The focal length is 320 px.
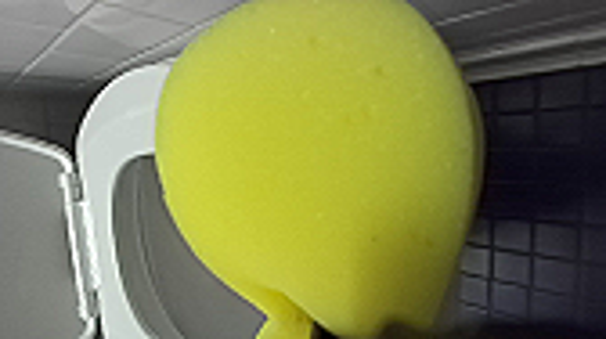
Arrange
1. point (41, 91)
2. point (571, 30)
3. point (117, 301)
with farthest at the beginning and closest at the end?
point (41, 91)
point (117, 301)
point (571, 30)

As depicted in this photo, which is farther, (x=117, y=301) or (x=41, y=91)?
(x=41, y=91)

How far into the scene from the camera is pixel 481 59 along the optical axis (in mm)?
412

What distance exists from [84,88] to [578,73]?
76.2 centimetres

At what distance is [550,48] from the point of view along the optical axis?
38.3 cm

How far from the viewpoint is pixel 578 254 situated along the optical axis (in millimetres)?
430

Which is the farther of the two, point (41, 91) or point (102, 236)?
point (41, 91)

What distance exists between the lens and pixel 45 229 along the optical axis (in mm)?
427

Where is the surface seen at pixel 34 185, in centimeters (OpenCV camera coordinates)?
(-35.3, 1.8, 42.5)

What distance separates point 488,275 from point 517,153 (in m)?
0.20

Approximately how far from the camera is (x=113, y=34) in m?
0.30

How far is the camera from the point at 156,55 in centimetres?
38.3

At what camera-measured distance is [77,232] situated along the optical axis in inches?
17.09

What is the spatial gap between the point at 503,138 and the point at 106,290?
612 mm

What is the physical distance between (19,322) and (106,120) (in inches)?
11.51

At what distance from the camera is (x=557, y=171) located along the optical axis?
43.8 cm

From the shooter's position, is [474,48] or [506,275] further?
[506,275]

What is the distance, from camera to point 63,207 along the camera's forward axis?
44.1 cm

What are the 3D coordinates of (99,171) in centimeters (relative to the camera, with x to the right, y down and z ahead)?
(-24.9, -0.1, 40.1)

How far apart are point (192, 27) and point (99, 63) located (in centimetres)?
18.9

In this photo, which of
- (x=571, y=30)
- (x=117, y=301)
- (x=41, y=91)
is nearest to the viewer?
(x=571, y=30)

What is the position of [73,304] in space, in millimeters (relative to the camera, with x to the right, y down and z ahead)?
(-310, 186, 439)
